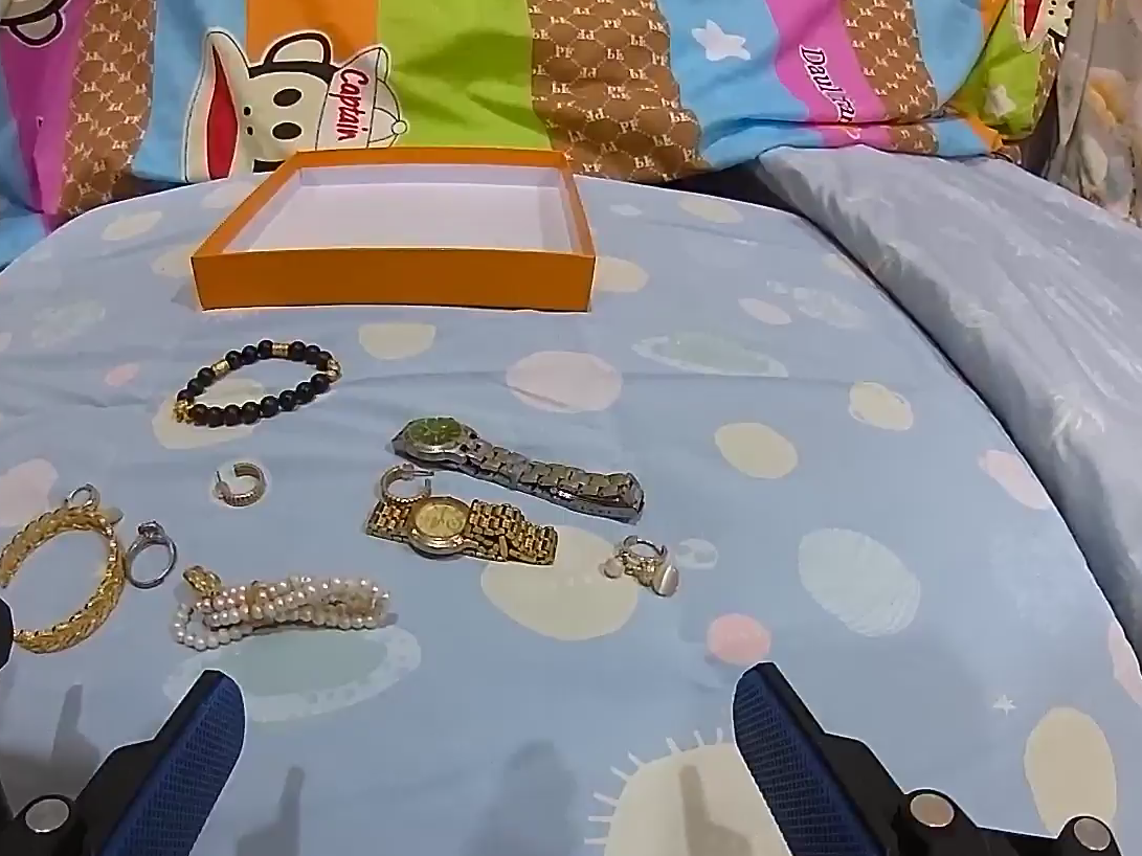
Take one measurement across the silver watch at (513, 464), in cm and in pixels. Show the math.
Actual span ≈ 9.2 cm
Endpoints: (400, 431), (643, 502)
Apparent span = √((643 − 400)² + (502 − 431)²) = 253 px
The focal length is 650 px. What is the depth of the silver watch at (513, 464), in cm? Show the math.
Distance from the camera = focal length × actual span ÷ apparent span = 650 × 9.2 ÷ 253 = 23.6 cm
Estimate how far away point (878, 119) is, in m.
0.54
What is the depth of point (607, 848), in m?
0.14
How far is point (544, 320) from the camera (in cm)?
30.7
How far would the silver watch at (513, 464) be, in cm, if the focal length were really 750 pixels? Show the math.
Distance from the camera = focal length × actual span ÷ apparent span = 750 × 9.2 ÷ 253 = 27.3 cm
